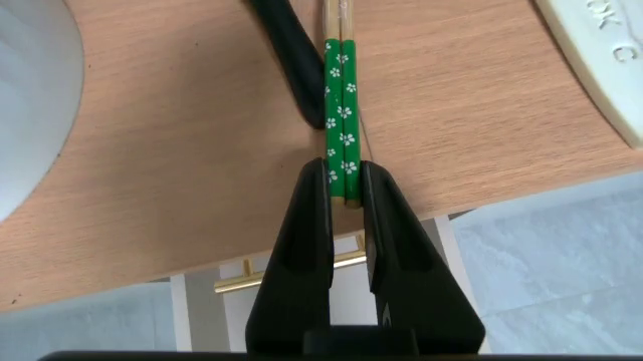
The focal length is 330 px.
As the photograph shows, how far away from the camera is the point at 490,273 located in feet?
2.925

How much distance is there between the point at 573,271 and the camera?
869 mm

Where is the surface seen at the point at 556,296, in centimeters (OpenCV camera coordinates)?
(62.1, 30.5, 85.4)

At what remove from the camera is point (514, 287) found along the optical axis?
0.870m

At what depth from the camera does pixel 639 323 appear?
820mm

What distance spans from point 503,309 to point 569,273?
0.205 m

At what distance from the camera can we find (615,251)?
875mm

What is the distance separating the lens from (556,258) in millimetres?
883

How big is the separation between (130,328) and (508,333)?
1.017m

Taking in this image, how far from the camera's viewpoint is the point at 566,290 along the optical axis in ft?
2.811

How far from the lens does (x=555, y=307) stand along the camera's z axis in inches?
33.34

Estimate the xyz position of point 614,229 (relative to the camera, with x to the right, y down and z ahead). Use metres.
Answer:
(0.806, 0.132, 0.889)

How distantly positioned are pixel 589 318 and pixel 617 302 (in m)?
0.087

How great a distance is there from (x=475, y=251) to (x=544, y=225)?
0.690 ft

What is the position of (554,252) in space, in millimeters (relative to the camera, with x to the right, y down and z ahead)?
(640, 196, 888)

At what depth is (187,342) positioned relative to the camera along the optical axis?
394 mm
